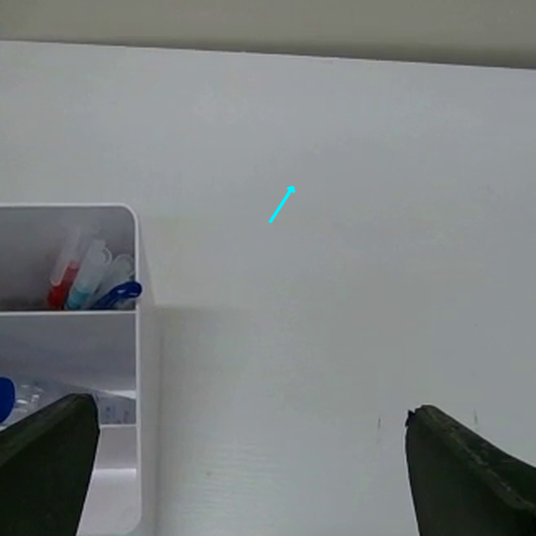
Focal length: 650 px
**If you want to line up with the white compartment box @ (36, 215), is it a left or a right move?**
left

